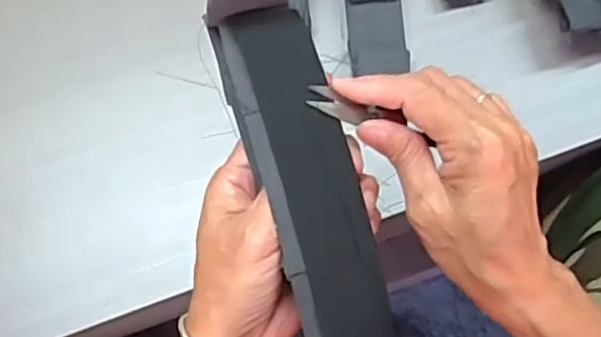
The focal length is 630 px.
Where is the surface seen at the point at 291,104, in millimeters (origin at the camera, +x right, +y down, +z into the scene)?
(-4, -31, 311)

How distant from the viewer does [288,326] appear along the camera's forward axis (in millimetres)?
323

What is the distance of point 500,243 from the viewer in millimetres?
288

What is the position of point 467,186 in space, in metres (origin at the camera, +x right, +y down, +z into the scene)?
(0.076, 0.008, 0.285)

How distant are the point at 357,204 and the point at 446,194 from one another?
0.044 meters

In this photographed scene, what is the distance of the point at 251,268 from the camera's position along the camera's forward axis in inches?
11.72

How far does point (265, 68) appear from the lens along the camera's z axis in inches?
12.36

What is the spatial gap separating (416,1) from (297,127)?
287 mm

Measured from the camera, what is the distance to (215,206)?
319mm

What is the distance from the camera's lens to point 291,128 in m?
0.308

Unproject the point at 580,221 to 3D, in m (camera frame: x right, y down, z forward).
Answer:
(0.250, 0.047, 0.560)

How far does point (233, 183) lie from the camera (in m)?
0.325

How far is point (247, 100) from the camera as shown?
31.0 cm

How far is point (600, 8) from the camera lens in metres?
0.478

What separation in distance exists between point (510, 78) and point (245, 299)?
0.322 metres

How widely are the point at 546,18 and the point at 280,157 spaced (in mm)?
318

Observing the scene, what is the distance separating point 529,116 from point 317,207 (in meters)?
0.283

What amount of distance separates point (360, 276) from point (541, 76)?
0.954 ft

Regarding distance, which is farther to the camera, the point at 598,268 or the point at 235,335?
the point at 598,268

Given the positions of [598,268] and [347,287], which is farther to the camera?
[598,268]
